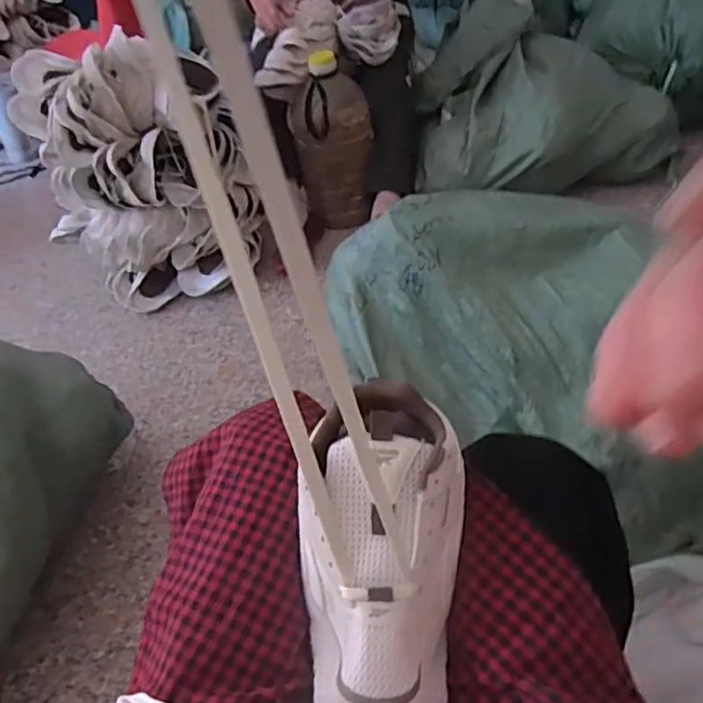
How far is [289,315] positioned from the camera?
1.314 meters

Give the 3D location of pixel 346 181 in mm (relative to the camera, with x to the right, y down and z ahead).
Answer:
(-12, -408, 1446)

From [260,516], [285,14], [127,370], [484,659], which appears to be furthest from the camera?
[285,14]

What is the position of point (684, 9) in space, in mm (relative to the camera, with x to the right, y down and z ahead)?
(874, -898, 1586)

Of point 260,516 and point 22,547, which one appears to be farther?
point 22,547

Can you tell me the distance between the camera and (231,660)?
1.279 ft

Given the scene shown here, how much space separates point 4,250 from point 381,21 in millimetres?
1134

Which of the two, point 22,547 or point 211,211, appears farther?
point 211,211

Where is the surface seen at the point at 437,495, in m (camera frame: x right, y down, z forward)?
(0.055, 0.093, 0.389)

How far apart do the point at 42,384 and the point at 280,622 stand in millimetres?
582

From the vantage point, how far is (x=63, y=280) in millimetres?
1498

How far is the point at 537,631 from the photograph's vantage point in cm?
37.2

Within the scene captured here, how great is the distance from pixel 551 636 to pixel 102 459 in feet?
2.487

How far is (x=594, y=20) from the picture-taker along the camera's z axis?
1995 mm

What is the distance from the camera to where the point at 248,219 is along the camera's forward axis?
4.601 feet

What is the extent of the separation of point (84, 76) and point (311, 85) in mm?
486

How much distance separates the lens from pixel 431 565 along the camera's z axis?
1.257ft

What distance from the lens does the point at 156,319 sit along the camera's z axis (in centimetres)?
136.3

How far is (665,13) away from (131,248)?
150.3cm

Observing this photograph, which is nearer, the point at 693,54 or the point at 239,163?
the point at 239,163

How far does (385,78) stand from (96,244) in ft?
2.850

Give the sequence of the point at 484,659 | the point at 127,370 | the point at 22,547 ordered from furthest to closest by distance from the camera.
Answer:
the point at 127,370 > the point at 22,547 > the point at 484,659

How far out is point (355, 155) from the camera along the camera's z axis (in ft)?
4.584
